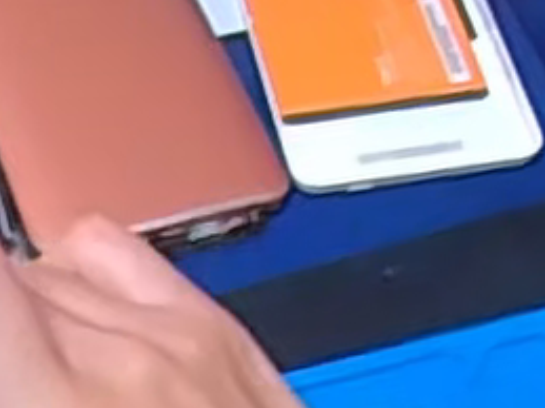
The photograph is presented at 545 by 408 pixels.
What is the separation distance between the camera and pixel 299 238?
42.3 cm

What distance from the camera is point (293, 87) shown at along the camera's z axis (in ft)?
1.48

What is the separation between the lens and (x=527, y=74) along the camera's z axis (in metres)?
0.46

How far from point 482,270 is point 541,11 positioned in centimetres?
10.2

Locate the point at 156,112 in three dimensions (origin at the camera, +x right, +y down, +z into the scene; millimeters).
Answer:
(-34, -27, 439)

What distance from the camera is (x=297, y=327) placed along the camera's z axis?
1.335ft

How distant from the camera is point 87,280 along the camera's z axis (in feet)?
1.02

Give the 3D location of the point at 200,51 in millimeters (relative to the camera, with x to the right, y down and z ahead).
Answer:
(-21, -46, 453)

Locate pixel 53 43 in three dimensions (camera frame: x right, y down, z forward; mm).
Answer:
(-65, -48, 450)

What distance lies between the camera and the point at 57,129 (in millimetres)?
433

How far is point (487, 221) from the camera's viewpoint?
429mm

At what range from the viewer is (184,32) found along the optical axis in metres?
0.46

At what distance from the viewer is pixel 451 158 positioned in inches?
17.36
